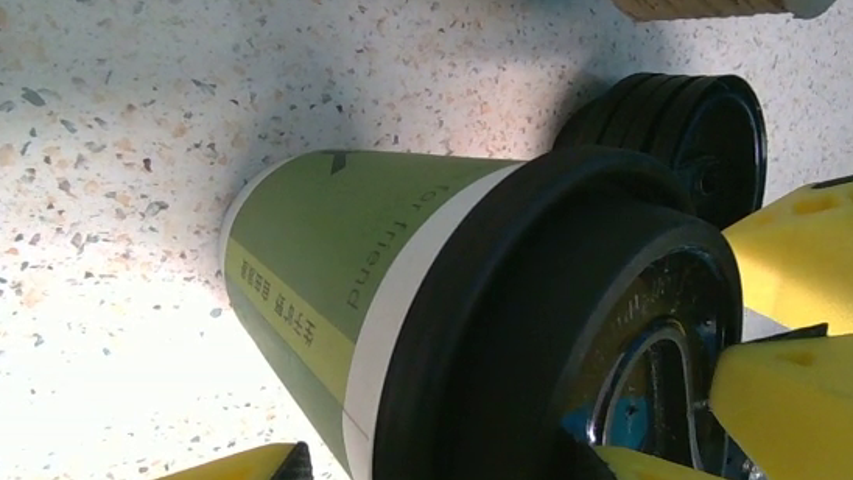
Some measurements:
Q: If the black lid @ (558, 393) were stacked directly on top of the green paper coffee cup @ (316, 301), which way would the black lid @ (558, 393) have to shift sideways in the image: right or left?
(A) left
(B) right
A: A
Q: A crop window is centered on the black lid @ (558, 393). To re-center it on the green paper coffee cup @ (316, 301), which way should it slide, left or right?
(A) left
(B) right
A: A
